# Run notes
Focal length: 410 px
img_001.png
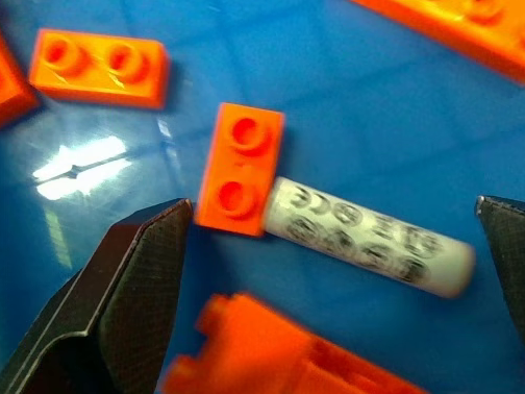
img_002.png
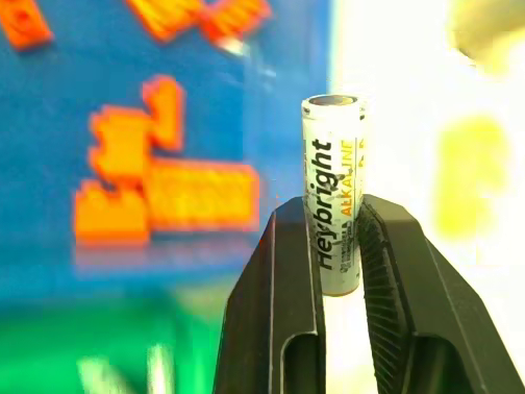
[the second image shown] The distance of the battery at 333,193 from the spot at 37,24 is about 161 mm.
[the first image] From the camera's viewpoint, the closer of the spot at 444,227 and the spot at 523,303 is the spot at 523,303.
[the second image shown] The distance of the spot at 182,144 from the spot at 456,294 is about 167 mm.
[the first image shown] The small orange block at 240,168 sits 102 mm from the camera.
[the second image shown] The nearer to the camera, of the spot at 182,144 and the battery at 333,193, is the battery at 333,193.
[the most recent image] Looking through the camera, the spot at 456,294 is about 64 mm away.
